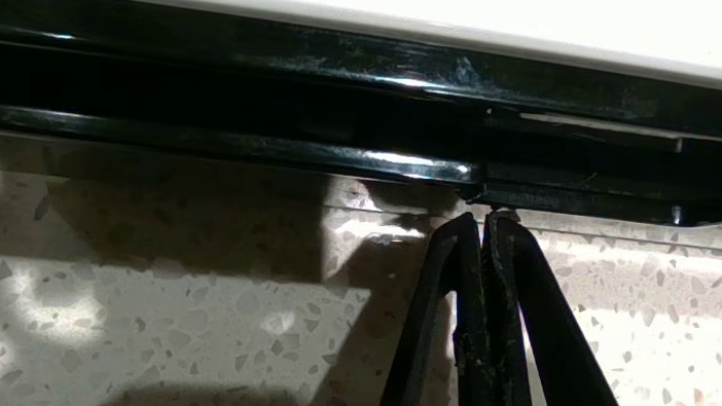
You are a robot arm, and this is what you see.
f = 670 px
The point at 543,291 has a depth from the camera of 0.11m.
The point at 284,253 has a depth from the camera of 0.15m.
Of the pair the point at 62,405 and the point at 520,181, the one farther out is the point at 62,405.
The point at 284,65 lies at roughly 0.09m from the camera.
